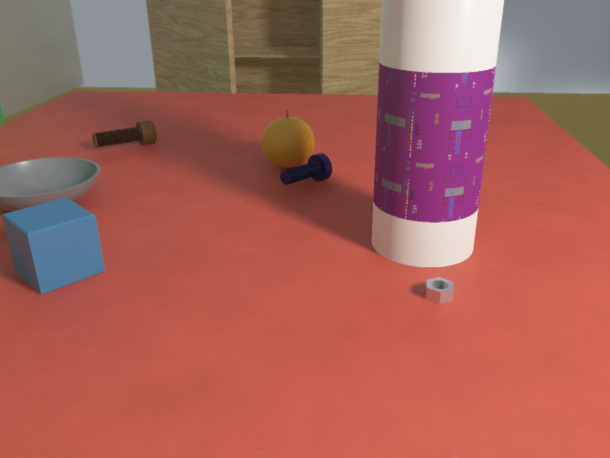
* **depth offset the bowl @ (x=36, y=182) relative to the nut @ (x=439, y=290):** 215 mm.
* **the spot at (x=304, y=170) depth value:** 634 mm.
* **camera-to-bolt @ (x=312, y=170) distance:** 641 mm.
* **Distance (the bowl @ (x=36, y=182), the bolt @ (x=312, y=170)):** 297 mm.
* **Euclidean distance the spot at (x=393, y=119) to the nut @ (x=439, y=290):** 132 mm.
* **estimated depth of the spot at (x=153, y=48):** 1595 mm.
* **estimated depth of the spot at (x=419, y=181):** 446 mm.
